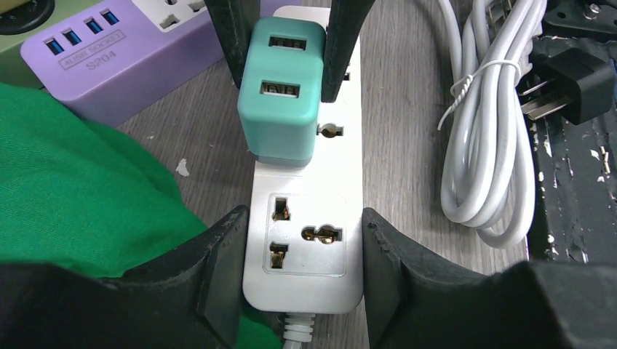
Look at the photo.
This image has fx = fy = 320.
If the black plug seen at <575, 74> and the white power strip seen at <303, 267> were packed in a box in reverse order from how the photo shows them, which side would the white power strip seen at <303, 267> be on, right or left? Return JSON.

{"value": "right"}

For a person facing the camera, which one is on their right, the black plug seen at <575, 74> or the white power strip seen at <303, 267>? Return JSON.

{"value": "the white power strip"}

